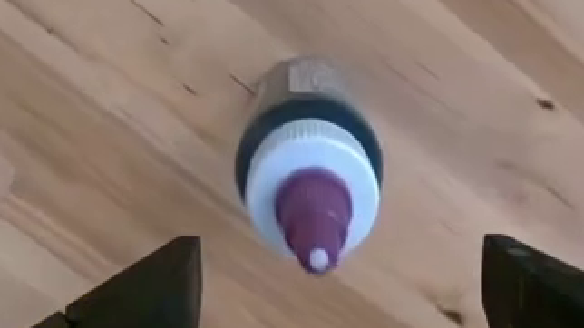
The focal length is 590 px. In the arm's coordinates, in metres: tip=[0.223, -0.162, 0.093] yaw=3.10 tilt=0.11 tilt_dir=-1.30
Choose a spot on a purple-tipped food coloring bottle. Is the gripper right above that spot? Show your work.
Purple-tipped food coloring bottle: at (311, 178)
Going straight down, the gripper lands at: (342, 242)
Offset right in the image ≈ -0.006 m
Offset up in the image ≈ 0.014 m
Image right, in the arm's axes = (cos(yaw), sin(yaw)) = (cos(3.10), sin(3.10)) = (-0.999, 0.042)
Image up, in the arm's axes = (-sin(yaw), cos(yaw)) = (-0.042, -0.999)
Move = offset right × image right + offset up × image up = -0.006 × (-0.999, 0.042) + 0.014 × (-0.042, -0.999) = (0.005, -0.014) m
Goal = tip + move = (0.223, -0.162) + (0.005, -0.014) = (0.228, -0.176) m
Length of the move = √(0.005² + (-0.014)²) = 0.015 m
Lined up (within 0.02 m)? 0.015 < 0.02, so yes
